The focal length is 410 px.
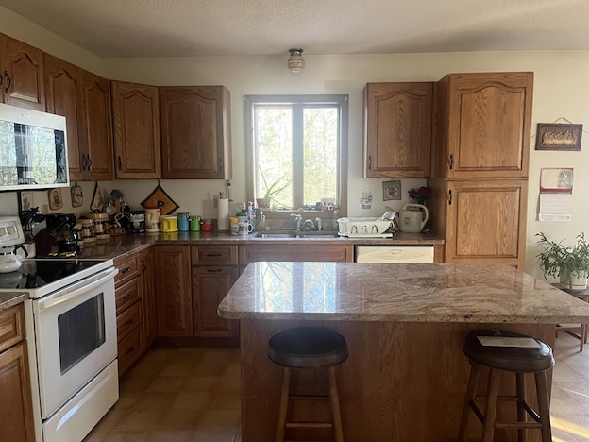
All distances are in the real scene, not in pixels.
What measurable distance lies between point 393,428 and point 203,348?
1.95m

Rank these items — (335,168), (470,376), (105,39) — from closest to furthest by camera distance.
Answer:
(470,376) → (105,39) → (335,168)

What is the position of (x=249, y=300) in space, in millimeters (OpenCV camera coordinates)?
(-182, 324, 1672)

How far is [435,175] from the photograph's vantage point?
134 inches

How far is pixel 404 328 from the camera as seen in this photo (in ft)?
5.94

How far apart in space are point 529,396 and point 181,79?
350cm

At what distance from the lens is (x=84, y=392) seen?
2.19m

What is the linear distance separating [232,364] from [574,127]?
3.51 m

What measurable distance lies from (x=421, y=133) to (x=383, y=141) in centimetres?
31

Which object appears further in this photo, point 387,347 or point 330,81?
point 330,81

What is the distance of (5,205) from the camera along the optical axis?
2564 mm

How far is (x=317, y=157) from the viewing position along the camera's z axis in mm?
3872

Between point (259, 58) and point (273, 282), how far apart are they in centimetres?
250

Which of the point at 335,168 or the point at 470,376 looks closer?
the point at 470,376

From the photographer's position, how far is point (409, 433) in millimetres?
1878

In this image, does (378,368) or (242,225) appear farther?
(242,225)

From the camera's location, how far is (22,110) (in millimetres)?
2152

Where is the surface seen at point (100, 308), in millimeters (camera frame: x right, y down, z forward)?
(-1121, 505, 2379)

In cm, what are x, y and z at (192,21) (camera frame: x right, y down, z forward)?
(-71, -139, 285)

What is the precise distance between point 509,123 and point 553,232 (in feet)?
4.21

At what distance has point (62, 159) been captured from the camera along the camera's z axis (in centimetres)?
250

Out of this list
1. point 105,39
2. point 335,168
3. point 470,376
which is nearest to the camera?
point 470,376

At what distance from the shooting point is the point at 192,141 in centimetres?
349
